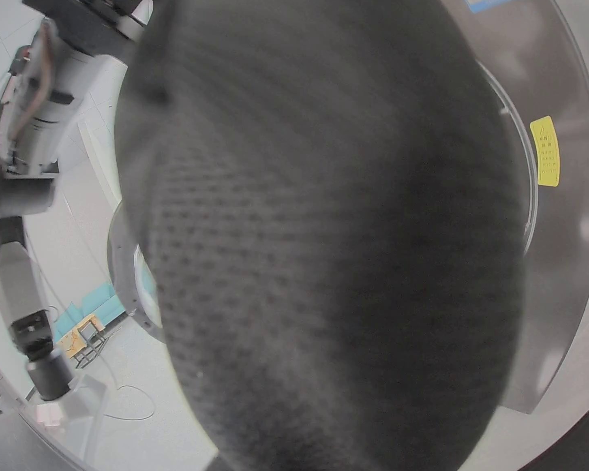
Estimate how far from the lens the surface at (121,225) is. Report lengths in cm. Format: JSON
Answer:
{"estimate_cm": 37.0}
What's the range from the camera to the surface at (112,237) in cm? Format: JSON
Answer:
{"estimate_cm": 36.7}
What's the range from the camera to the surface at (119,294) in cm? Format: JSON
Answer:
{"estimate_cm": 38.2}
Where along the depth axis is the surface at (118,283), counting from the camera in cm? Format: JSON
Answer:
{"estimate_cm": 37.9}
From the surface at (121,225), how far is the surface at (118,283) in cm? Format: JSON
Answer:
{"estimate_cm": 12.7}
